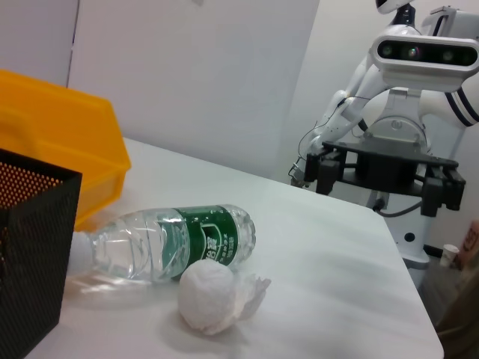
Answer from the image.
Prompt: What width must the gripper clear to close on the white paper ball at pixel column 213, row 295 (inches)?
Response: 2.5 inches

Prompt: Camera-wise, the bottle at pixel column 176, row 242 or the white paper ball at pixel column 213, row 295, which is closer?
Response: the white paper ball

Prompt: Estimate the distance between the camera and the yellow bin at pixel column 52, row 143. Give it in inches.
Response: 19.3 inches

